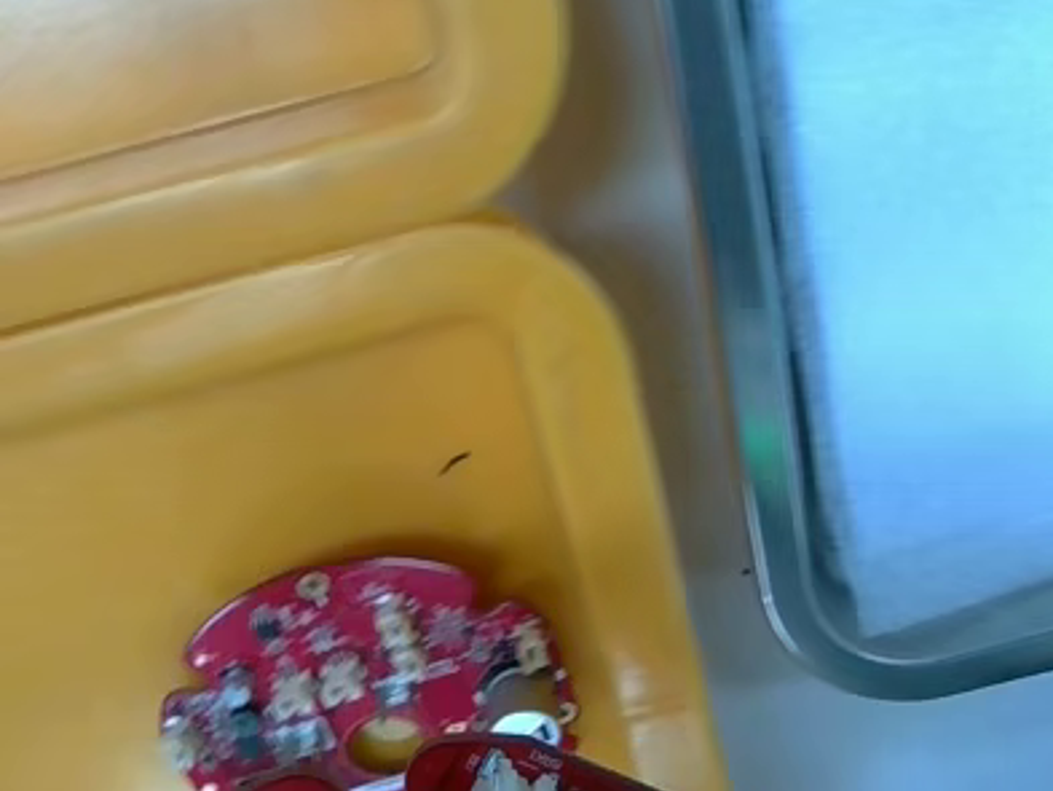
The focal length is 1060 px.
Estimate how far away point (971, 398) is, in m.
0.245
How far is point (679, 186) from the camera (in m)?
0.226
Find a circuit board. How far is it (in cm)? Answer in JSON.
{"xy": [322, 671], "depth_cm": 23.4}
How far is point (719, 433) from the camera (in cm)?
24.5
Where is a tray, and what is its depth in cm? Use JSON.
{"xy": [494, 403], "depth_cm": 23.5}
